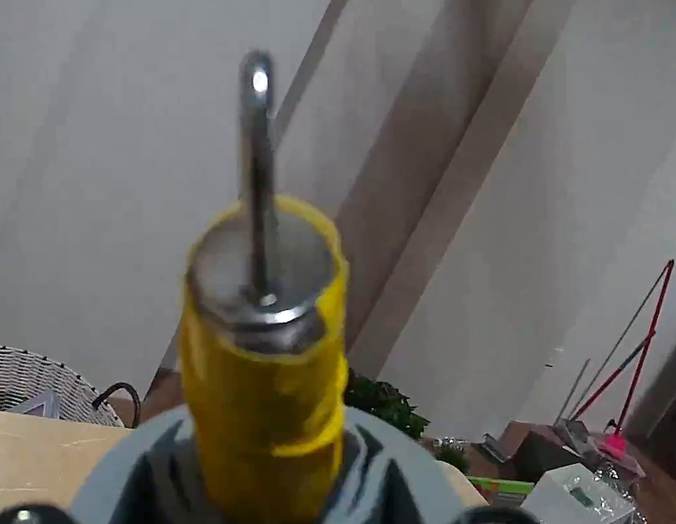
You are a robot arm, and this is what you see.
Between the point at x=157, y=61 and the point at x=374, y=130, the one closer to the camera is the point at x=157, y=61.
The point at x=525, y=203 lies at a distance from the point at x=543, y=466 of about 1.04 m.
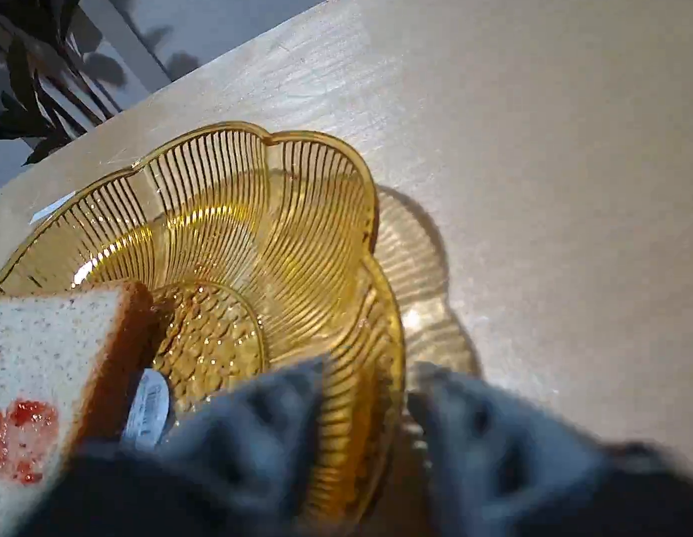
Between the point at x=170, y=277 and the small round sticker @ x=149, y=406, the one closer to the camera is the small round sticker @ x=149, y=406.
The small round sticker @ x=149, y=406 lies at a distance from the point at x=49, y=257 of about 0.09 m.
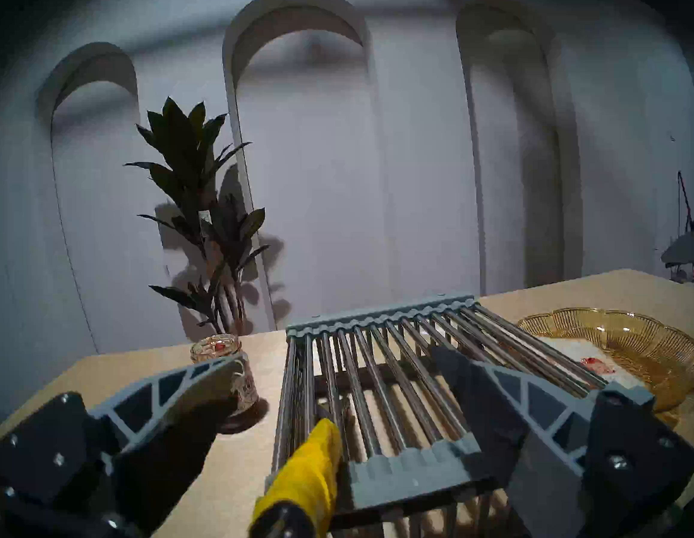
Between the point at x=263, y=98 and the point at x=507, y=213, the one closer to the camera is the point at x=263, y=98.
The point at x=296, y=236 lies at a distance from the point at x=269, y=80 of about 0.92 m.
